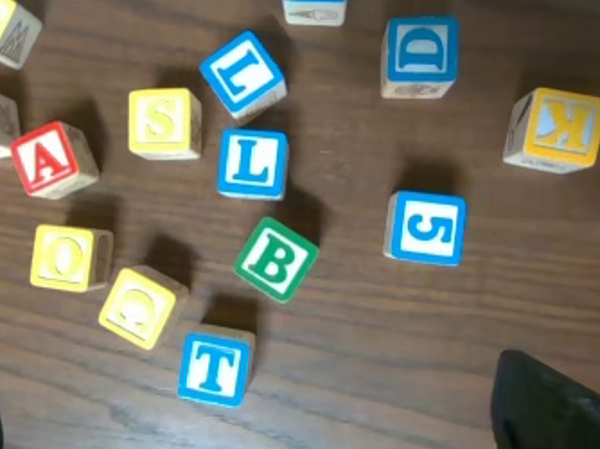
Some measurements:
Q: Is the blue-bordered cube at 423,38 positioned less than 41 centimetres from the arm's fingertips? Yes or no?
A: Yes
